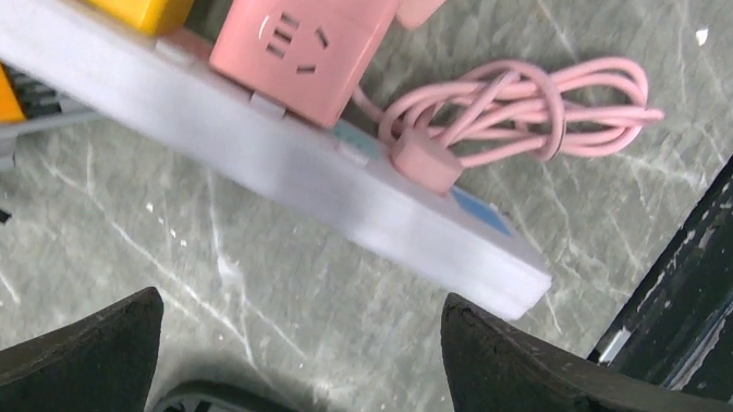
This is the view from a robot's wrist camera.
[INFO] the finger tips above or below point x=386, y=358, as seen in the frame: Above.
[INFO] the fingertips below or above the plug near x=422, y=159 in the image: Below.
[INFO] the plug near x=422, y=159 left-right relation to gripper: Right.
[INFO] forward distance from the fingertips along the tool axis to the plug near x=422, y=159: 9 centimetres.
